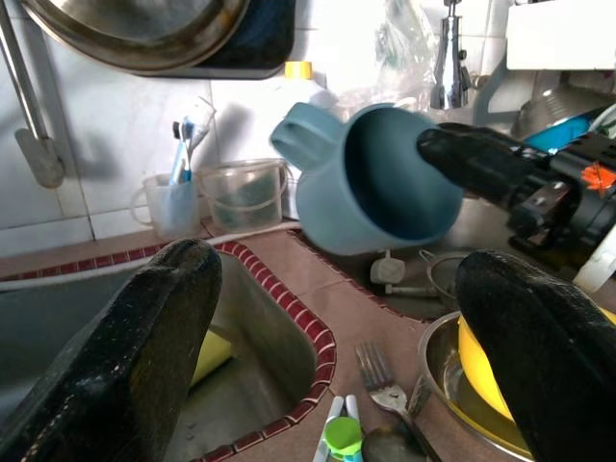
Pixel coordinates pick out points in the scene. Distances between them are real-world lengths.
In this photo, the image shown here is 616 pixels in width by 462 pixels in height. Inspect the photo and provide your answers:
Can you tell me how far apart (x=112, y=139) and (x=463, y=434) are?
1.691 feet

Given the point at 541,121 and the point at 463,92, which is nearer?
the point at 463,92

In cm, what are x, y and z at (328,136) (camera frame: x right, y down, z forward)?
(1.1, -5.6, 23.2)

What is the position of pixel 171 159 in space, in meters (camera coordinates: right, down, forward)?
(-0.200, -0.102, 0.563)

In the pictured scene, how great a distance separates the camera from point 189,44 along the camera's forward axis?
469 millimetres

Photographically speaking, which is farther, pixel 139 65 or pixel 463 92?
pixel 463 92

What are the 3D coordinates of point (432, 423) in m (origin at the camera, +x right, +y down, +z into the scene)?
(0.081, 0.129, 0.256)

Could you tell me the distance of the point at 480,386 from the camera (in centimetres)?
23.5

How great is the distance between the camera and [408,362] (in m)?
0.311

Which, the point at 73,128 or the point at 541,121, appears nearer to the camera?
the point at 73,128

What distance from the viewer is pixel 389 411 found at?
10.46 inches

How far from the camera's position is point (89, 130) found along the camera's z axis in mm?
500

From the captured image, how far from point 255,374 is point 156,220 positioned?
0.805 ft

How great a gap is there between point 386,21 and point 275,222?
337mm

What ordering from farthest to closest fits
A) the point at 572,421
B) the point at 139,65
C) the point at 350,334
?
1. the point at 139,65
2. the point at 350,334
3. the point at 572,421

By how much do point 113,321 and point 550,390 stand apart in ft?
0.247

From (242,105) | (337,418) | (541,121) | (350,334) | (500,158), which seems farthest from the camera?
(541,121)

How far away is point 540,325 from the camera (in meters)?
0.070

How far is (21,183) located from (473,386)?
542 mm

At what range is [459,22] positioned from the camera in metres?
0.491

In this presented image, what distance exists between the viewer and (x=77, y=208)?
0.523m

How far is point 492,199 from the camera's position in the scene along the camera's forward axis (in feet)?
0.710

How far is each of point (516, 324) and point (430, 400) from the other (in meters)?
0.224
